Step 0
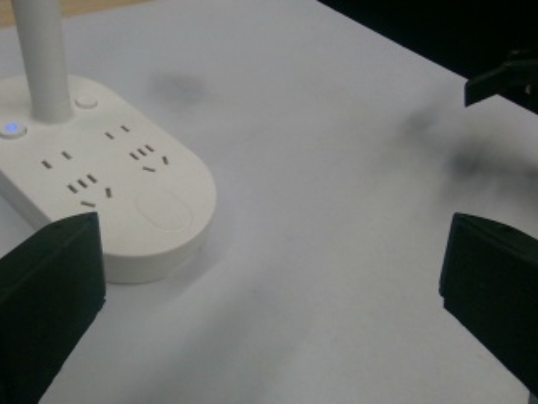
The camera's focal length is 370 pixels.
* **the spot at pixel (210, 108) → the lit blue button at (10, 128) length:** 6.6 inches
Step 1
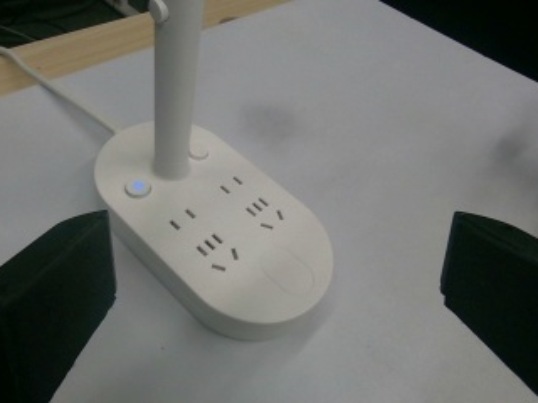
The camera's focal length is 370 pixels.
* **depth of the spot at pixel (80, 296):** 2.9 inches
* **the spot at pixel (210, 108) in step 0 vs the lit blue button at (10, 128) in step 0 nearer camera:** The lit blue button at (10, 128) in step 0
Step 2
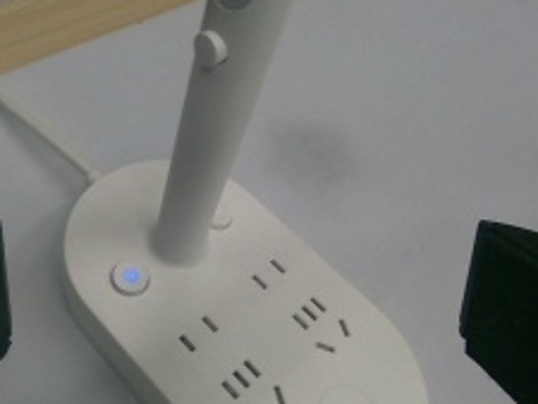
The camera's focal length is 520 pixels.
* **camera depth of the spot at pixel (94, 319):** 7.9 inches
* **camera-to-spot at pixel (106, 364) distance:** 8.5 inches
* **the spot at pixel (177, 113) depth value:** 12.7 inches
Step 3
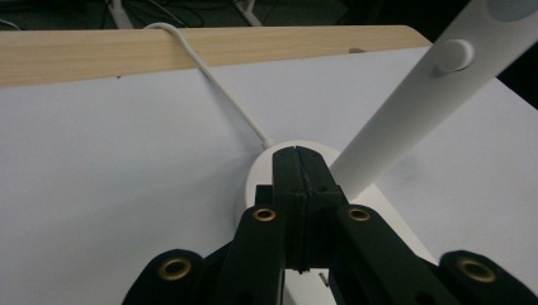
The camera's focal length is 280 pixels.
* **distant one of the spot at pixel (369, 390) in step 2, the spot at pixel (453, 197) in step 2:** The spot at pixel (453, 197) in step 2
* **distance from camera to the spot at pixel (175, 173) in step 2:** 7.2 inches
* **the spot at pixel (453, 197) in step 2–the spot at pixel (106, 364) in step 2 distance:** 9.3 inches
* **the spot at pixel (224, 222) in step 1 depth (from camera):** 9.0 inches
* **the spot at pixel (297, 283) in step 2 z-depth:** 9.3 inches
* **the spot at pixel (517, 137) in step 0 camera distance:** 18.8 inches
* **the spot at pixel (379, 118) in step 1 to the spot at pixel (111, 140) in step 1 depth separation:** 5.8 inches
